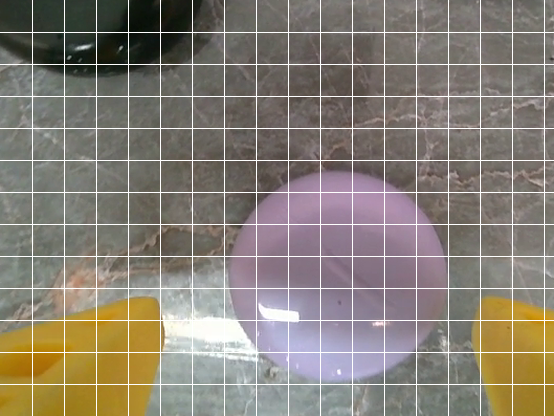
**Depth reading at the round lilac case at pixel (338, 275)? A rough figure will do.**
It's 0.09 m away.

